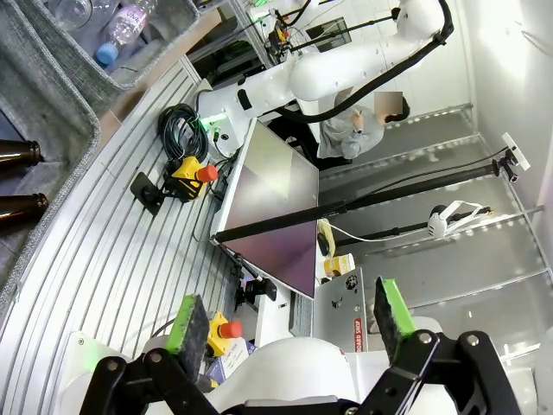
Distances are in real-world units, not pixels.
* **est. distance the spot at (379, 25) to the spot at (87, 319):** 3.26 m
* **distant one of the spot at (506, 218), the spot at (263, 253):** The spot at (506, 218)
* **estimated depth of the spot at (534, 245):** 2.05 m
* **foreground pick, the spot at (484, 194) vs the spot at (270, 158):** The spot at (270, 158)
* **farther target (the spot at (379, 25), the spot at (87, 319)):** The spot at (379, 25)
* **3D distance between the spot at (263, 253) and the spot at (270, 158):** 0.38 m
